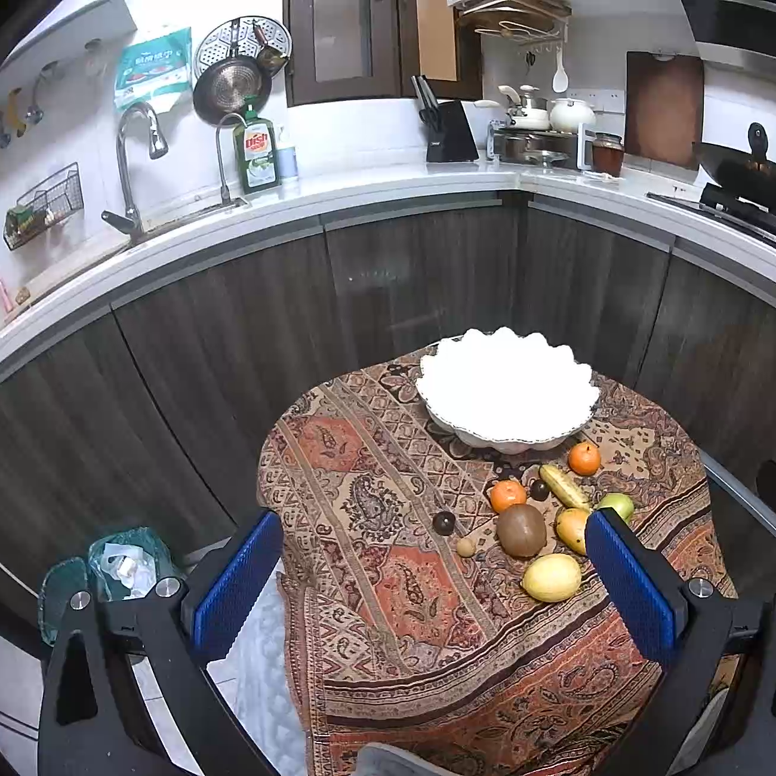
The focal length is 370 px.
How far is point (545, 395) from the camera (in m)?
0.601
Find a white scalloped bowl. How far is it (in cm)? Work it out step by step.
Pixel: (545, 402)
Opposite edges: (422, 373), (593, 408)
Size in the image = √((593 − 422)² + (408 − 373)²) = 175 px
Physical size ≈ 27.6 cm
Depth = focal length × physical size ÷ size in the image = 370 × 27.6 ÷ 175 = 58.4 cm
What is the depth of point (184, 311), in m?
0.503
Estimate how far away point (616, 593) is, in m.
0.084
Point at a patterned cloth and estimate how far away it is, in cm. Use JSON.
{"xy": [419, 647], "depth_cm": 31.0}
